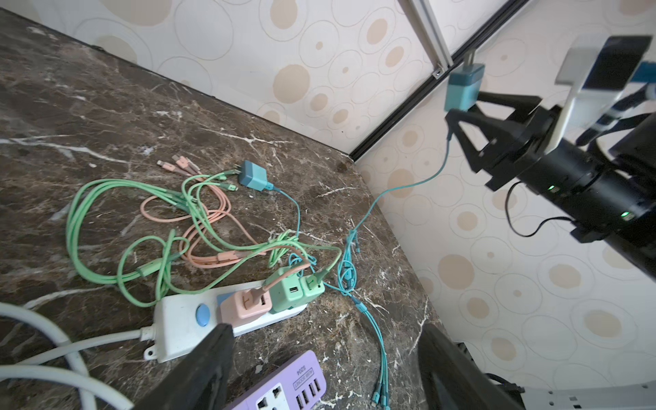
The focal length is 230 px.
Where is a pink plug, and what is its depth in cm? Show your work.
Location: (249, 303)
Edge pixels: (239, 290), (250, 322)
Apparent size = sqrt((250 - 239)^2 + (322 - 290)^2) = 34 px
True size ≈ 3.2 cm
Depth = focal length * true size / apparent size = 230 * 3.2 / 34 = 21.6 cm
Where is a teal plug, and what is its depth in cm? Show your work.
Location: (465, 77)
Edge pixels: (449, 78), (480, 85)
Apparent size = sqrt((480 - 449)^2 + (85 - 78)^2) = 32 px
True size ≈ 3.8 cm
Depth = focal length * true size / apparent size = 230 * 3.8 / 32 = 27.3 cm
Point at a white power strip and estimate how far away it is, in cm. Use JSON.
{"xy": [181, 332], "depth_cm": 21.9}
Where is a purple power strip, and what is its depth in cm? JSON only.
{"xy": [292, 389], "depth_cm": 26.1}
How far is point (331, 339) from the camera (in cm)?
37.5
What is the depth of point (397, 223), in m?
0.874
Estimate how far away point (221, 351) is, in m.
0.083
